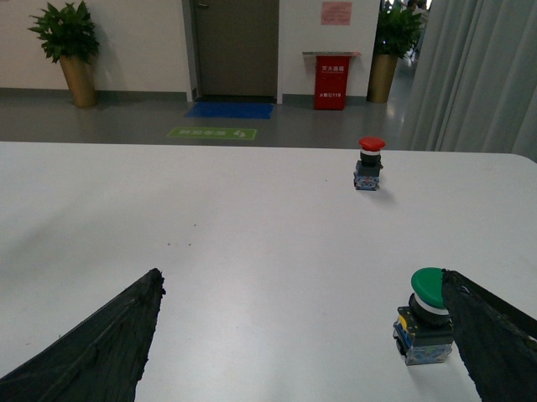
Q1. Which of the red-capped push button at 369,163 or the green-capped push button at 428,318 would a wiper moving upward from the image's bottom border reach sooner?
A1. the green-capped push button

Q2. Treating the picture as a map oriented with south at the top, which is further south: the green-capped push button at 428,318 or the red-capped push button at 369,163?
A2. the red-capped push button

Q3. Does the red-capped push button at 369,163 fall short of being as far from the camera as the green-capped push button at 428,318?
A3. no

